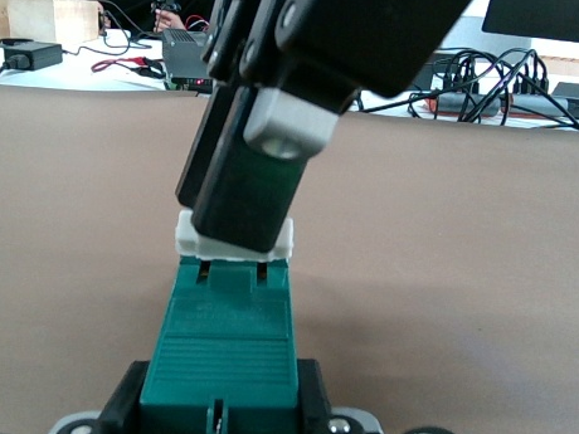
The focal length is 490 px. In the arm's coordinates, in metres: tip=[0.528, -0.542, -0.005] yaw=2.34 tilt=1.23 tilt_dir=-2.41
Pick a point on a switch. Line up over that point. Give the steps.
Switch: pixel (224, 339)
Spot straight below the gripper: (225, 387)
Error right in the picture: about -0.001 m
Error up in the picture: about -0.007 m, after correcting for the viewing angle (in raw pixels, the point is above the landing spot)
Picture right, in the arm's axes = (cos(yaw), sin(yaw)) = (cos(2.34), sin(2.34)) = (-0.696, 0.718)
Picture up, in the arm's axes = (-sin(yaw), cos(yaw)) = (-0.718, -0.696)
Move = error right * picture right + error up * picture up = -0.001 * (-0.696, 0.718) + (-0.007) * (-0.718, -0.696) = (0.006, 0.004) m
Target = tip + move = (0.528, -0.542) + (0.006, 0.004) = (0.534, -0.538) m
Distance to move = sqrt(0.006^2 + 0.004^2) = 0.007 m
Lined up already (within 0.02 m)? 0.007 < 0.02, so yes
